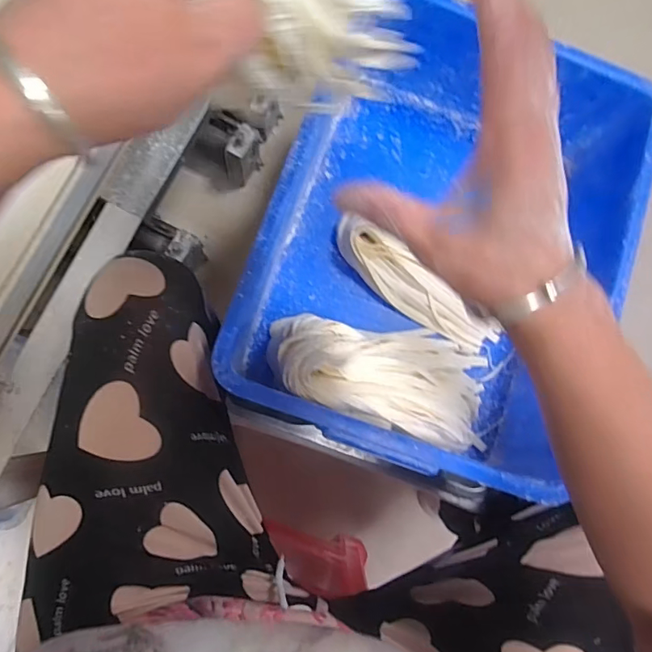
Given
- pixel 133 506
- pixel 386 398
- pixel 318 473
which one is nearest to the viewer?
pixel 133 506

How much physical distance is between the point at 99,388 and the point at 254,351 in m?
0.177

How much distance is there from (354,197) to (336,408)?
0.831 ft

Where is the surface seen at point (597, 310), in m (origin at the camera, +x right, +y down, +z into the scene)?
(0.133, -0.007, 0.242)

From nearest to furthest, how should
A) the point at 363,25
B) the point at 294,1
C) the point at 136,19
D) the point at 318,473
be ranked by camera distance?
the point at 136,19
the point at 294,1
the point at 363,25
the point at 318,473

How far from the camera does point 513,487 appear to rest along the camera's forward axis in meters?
0.409

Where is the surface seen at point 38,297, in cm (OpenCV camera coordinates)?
(-28.8, -2.8, 48.2)

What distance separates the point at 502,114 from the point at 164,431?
33.5cm

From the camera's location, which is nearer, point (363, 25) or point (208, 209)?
point (363, 25)

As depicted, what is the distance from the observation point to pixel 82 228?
517 mm

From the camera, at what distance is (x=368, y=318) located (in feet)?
1.801

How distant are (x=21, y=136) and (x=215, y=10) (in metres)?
0.077

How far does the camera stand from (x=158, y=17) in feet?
0.505

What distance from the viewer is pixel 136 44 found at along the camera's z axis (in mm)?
153

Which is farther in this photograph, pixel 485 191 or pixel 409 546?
pixel 409 546

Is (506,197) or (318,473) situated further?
(318,473)

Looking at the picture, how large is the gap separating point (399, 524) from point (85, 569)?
0.674m

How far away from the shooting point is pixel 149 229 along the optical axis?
78.1 centimetres

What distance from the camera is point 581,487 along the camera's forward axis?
0.270 m

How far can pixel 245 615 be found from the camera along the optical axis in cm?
33.4

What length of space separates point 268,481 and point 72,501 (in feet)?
1.706

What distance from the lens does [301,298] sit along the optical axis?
0.541 meters

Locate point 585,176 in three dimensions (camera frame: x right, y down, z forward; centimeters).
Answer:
(30.3, -17.4, 58.0)
